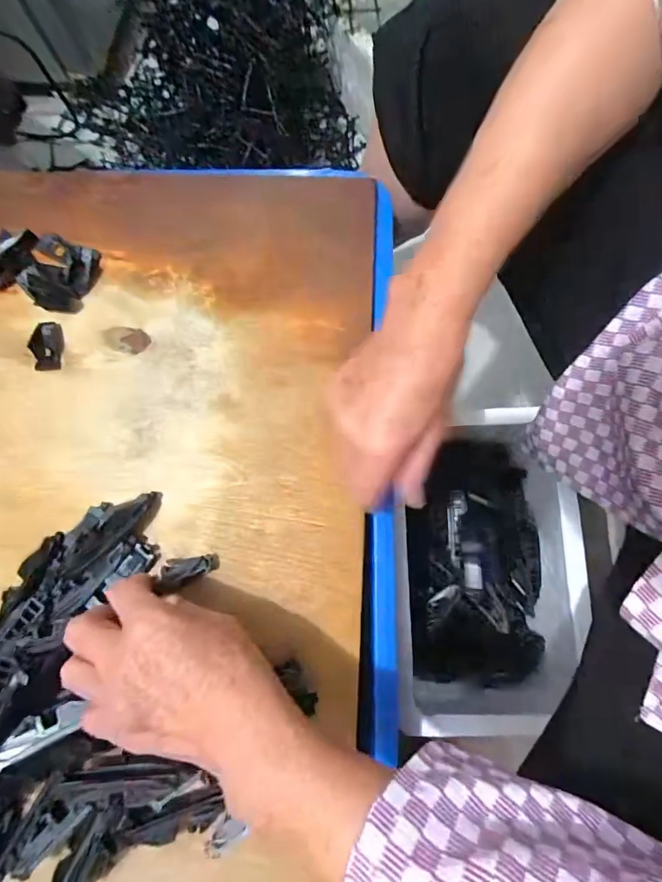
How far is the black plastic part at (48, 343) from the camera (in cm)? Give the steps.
Edge pixels: (46, 321), (45, 371)
Physical span ~ 4.1 cm
Span in pixels = sqrt((46 - 45)**2 + (371 - 321)**2) = 50 px
Focal length ~ 470 px
Distance from the camera = focal length * physical span / span in pixels = 470 * 4.1 / 50 = 38.5 cm
